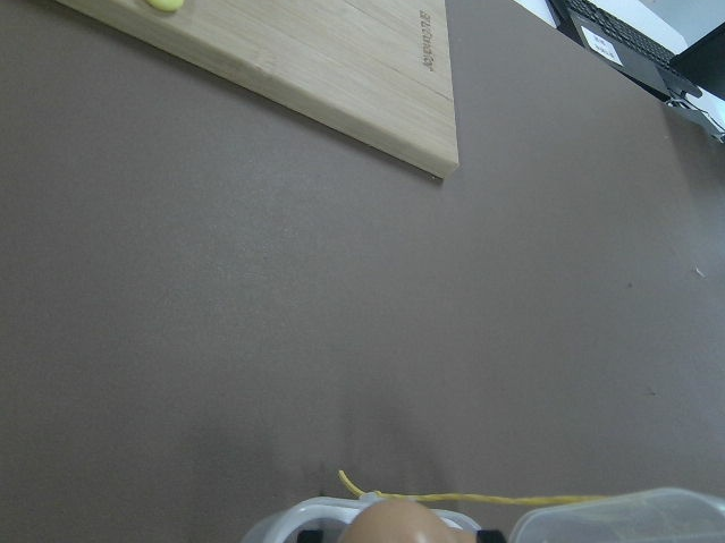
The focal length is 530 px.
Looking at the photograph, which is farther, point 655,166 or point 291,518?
point 655,166

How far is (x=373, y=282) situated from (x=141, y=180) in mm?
129

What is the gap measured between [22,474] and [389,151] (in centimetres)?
26.2

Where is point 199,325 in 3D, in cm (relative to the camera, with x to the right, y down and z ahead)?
(-7.1, 2.4, 23.1)

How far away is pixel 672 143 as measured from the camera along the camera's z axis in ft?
2.167

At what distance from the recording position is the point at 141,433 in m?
0.200

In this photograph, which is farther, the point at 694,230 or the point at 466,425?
the point at 694,230

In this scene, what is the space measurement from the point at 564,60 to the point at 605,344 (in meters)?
0.357

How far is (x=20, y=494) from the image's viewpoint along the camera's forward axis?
0.566 feet

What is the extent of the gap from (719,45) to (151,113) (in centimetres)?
72.4

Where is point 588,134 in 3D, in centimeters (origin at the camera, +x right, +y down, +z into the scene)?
(23.0, -14.0, 53.7)

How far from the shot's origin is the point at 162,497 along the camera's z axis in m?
0.194

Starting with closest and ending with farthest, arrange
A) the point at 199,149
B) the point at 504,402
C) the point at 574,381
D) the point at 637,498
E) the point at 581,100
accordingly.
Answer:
the point at 637,498 < the point at 199,149 < the point at 504,402 < the point at 574,381 < the point at 581,100

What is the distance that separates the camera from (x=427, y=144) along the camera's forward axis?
1.152ft

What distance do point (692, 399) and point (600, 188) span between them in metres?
0.201

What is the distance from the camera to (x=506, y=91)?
482 mm

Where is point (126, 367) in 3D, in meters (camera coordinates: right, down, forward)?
(-0.093, 0.038, 0.207)

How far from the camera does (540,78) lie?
0.536m

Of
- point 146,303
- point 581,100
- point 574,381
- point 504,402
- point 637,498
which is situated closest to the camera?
point 637,498

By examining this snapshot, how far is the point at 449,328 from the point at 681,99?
35.91 inches

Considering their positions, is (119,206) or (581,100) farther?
(581,100)

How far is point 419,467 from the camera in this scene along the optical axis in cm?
25.8

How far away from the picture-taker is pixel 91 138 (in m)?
0.243
